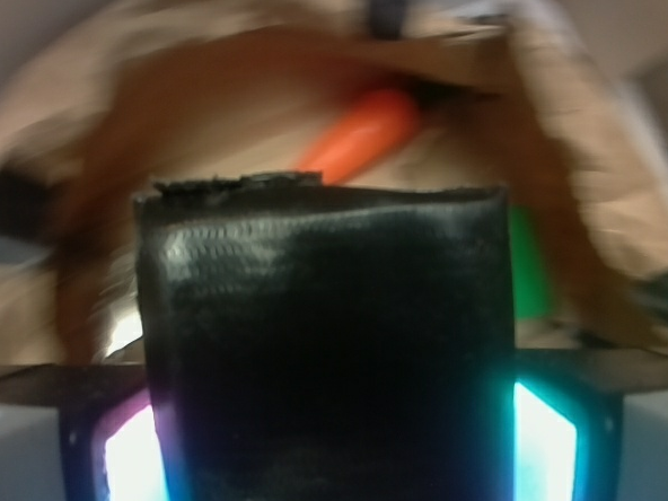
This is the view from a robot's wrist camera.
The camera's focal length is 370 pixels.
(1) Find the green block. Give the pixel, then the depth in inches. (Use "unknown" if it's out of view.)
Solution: (529, 273), 8 inches
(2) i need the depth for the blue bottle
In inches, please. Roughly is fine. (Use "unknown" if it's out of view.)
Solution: unknown
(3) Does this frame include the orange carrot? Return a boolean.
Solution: true
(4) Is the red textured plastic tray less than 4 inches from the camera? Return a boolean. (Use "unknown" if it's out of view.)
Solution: unknown
